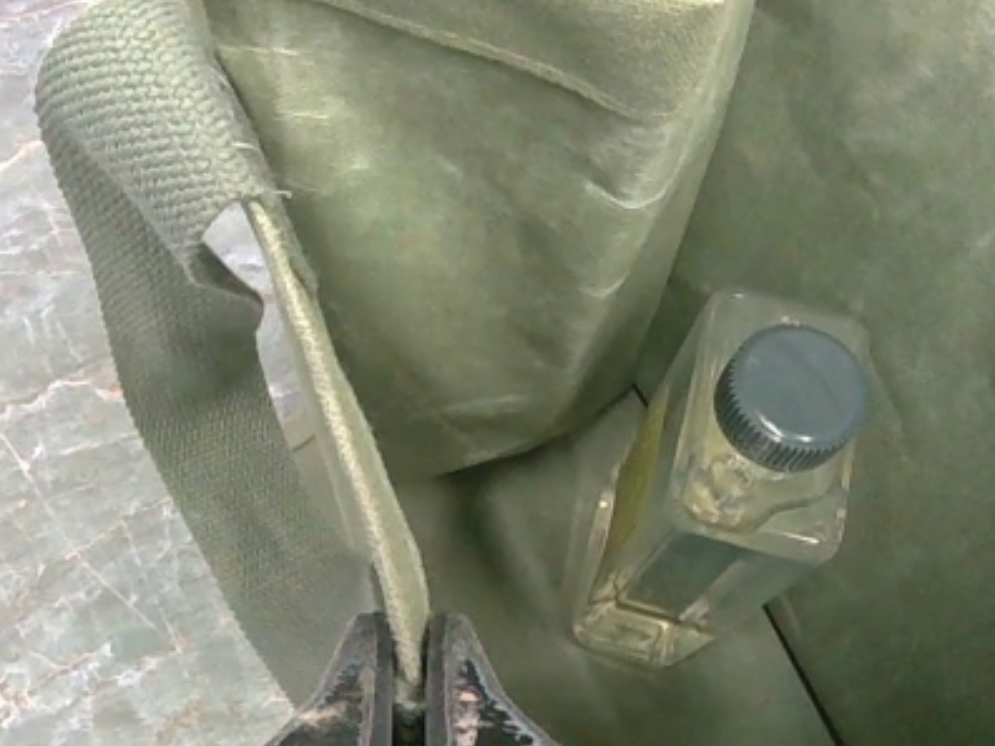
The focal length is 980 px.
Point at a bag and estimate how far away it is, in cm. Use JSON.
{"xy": [930, 121], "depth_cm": 22.5}
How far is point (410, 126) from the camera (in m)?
0.201
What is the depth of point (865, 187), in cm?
24.9
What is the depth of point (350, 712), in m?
0.104
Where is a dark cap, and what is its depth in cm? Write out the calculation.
Location: (792, 390)
Edges: (739, 450), (844, 345)
Apparent span = sqrt((844 - 739)**2 + (450 - 345)**2) = 148 px
Actual span ~ 3.8 cm
Depth = focal length * actual span / apparent span = 980 * 3.8 / 148 = 25.2 cm
